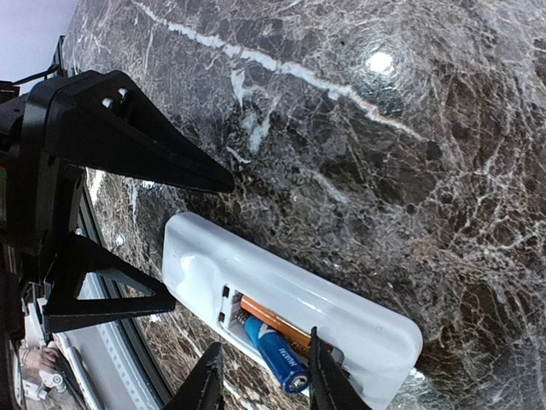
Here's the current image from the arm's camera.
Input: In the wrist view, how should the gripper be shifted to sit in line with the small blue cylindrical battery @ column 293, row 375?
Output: 0.9 centimetres to the right, 0.1 centimetres down.
